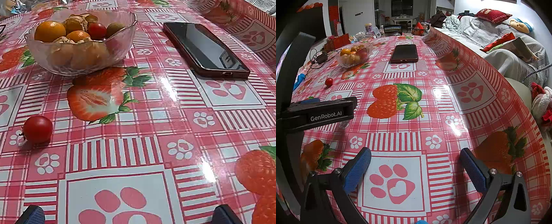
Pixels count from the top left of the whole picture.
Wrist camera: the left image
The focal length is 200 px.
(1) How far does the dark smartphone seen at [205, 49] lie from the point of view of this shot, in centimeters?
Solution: 24.1 centimeters.
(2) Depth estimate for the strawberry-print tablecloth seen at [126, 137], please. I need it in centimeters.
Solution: 14.4 centimeters.
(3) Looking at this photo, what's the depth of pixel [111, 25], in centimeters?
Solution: 21.9 centimeters.
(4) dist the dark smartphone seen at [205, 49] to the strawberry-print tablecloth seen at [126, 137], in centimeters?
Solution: 17.0 centimeters.
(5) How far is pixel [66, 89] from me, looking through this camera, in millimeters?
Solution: 187 millimeters.
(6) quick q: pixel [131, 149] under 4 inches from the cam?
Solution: No.
